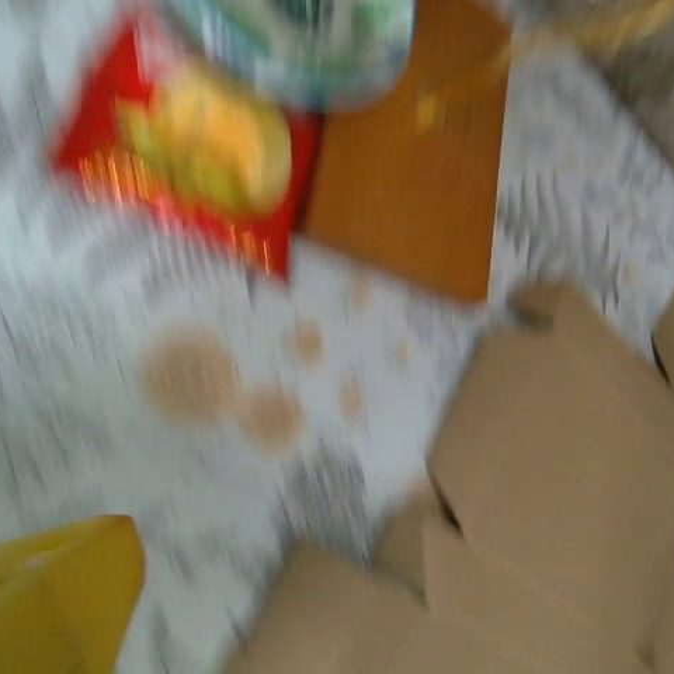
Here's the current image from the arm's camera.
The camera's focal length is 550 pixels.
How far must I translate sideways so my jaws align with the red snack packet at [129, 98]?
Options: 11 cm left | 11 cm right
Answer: 11 cm left
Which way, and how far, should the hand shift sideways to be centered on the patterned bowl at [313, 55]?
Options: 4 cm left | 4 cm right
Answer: 4 cm left
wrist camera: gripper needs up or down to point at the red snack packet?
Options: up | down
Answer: up
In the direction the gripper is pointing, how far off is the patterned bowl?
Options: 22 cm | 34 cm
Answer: 22 cm
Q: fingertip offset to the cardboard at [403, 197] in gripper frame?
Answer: 0 cm left, then 1 cm up, then 23 cm forward
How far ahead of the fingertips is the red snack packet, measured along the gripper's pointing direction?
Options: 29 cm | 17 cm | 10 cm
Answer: 17 cm
